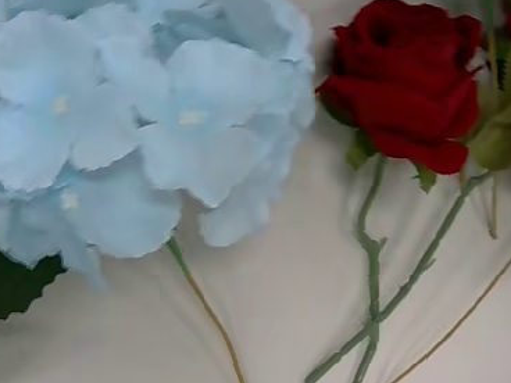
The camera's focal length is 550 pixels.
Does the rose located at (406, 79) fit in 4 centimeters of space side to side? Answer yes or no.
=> No.
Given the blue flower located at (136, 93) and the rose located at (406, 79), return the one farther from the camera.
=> rose
